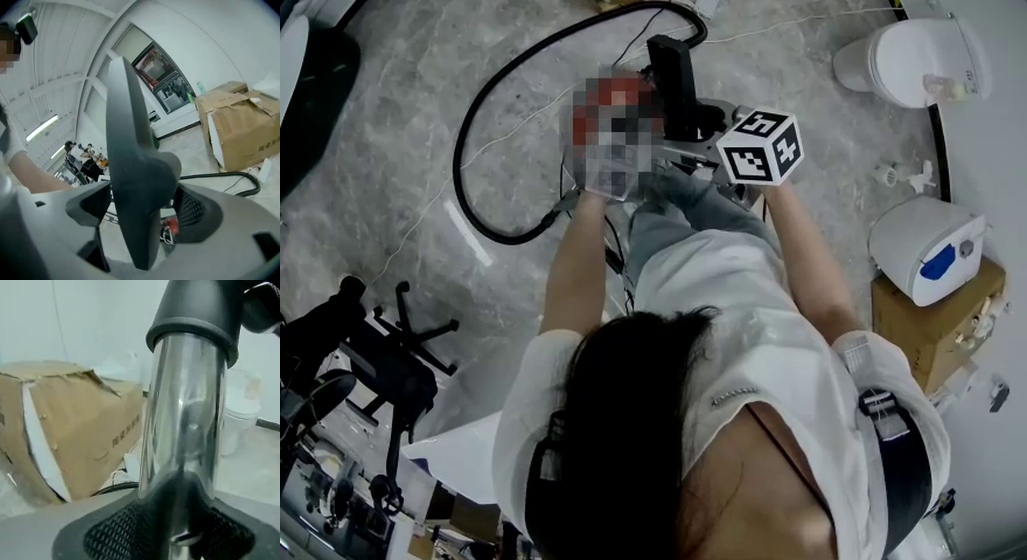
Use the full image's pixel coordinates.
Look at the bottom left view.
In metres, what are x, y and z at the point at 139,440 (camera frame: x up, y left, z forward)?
(-0.161, 0.006, 1.249)

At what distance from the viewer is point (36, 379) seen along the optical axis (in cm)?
46.8

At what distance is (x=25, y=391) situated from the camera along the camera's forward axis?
1.459 feet

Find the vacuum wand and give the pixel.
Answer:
(181,451)

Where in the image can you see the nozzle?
[227,281]

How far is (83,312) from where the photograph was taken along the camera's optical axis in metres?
1.565

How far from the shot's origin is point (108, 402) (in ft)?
2.590

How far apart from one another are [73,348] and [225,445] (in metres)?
1.800

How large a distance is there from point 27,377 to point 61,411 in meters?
0.163

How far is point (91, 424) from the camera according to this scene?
69.6 cm

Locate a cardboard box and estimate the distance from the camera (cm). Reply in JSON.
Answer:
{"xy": [63, 418], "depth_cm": 57.0}

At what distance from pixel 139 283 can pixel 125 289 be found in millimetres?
187

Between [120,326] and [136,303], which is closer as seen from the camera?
[136,303]

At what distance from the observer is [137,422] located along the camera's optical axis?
3.752 feet

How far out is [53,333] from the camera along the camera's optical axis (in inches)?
55.18

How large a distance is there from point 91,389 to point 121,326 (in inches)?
57.12

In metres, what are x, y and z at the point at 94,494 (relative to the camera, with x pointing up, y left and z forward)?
(-0.408, 0.259, 0.842)

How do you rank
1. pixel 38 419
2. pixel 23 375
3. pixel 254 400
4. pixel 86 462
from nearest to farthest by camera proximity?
1. pixel 23 375
2. pixel 38 419
3. pixel 86 462
4. pixel 254 400

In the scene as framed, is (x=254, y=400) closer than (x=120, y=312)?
Yes

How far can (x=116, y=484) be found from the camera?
89.1 cm
